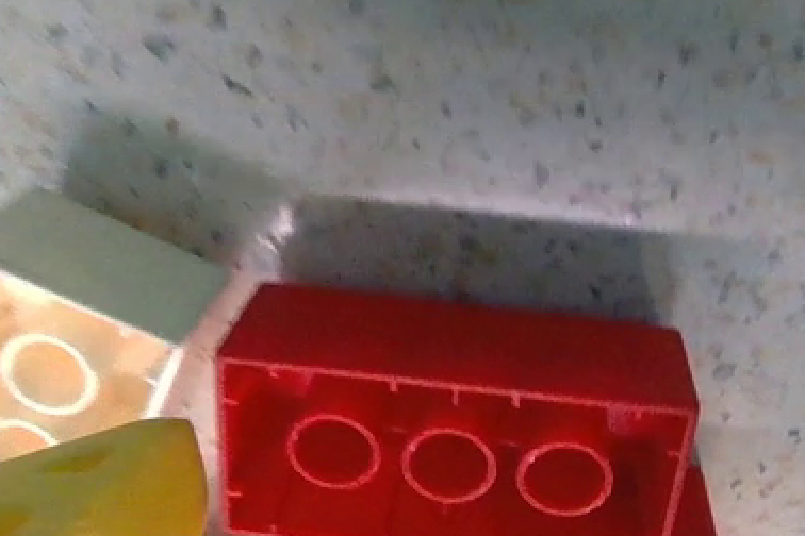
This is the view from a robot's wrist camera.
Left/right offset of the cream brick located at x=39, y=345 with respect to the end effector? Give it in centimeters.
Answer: Left by 6.4 cm
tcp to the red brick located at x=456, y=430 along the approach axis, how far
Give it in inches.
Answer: About 0.7 in
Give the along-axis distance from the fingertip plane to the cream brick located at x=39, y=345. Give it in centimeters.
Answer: About 2.0 cm
